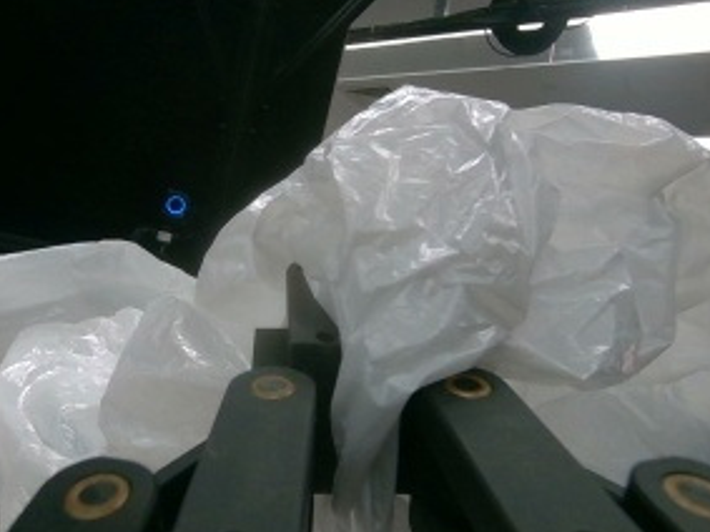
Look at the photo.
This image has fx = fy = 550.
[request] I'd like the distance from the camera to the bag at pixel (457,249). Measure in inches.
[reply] 3.2in.
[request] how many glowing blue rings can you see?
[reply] there's just one glowing blue ring.
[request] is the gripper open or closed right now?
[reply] mostly closed
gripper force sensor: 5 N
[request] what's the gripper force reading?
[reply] 5 N
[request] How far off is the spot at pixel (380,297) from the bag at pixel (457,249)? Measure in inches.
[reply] Straight line: 0.5in.
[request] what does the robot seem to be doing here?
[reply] picking up crumpled clear plastic
